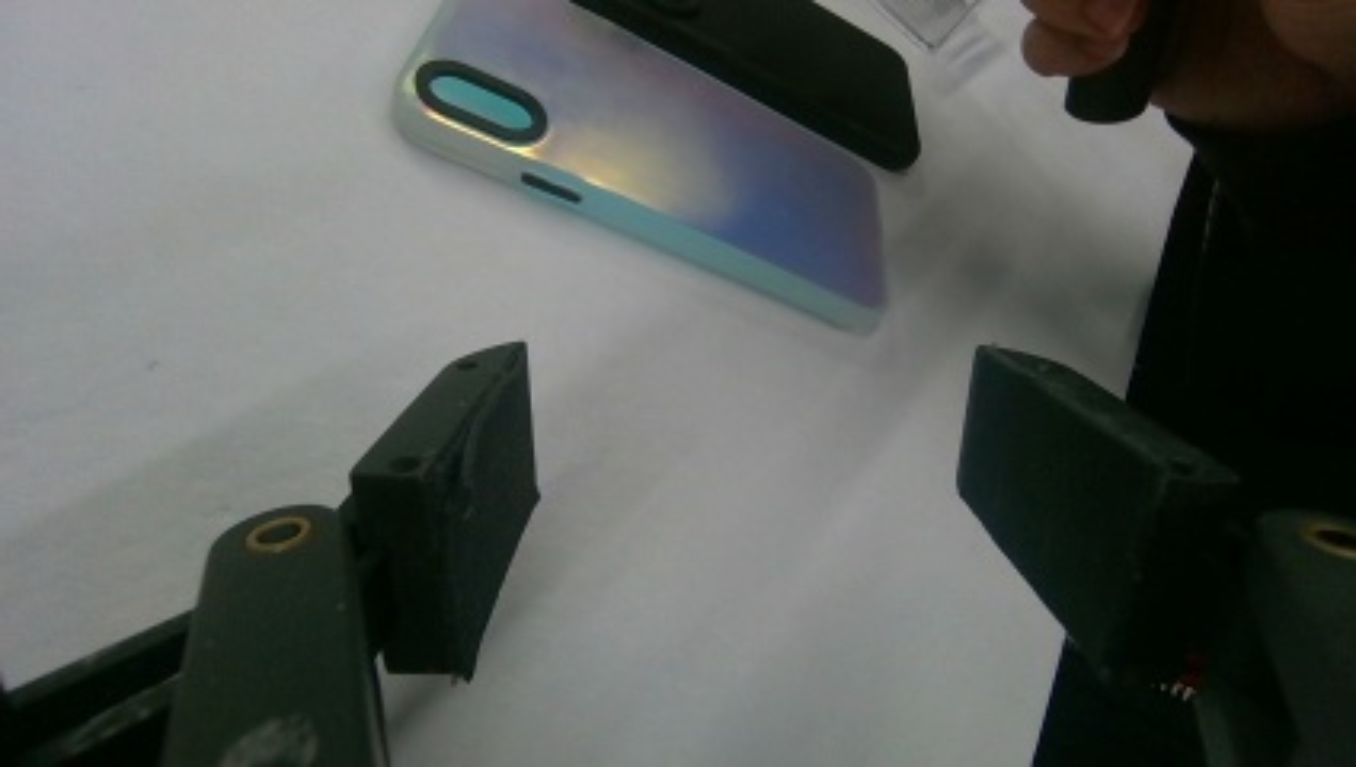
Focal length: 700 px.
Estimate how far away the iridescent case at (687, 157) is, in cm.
20.4
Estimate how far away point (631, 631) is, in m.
0.136
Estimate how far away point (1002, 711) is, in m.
0.167
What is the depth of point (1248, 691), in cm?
6.2
